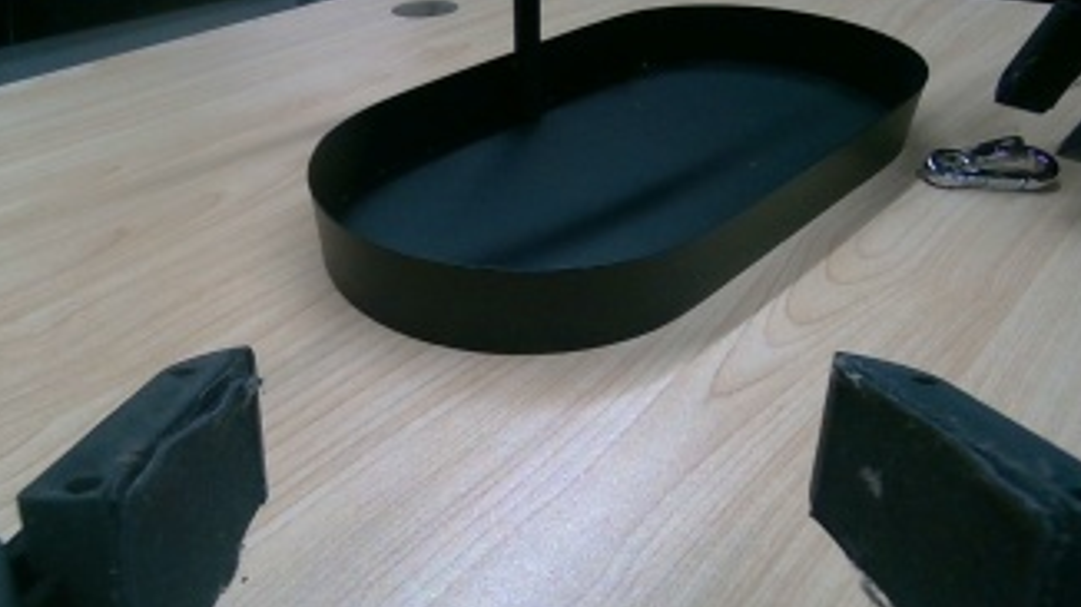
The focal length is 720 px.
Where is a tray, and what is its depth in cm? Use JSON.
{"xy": [562, 290], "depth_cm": 20.6}
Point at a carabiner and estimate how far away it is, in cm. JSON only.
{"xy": [989, 160], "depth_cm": 28.6}
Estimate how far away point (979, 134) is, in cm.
32.4
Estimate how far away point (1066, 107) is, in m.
0.344
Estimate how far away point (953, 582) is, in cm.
7.0
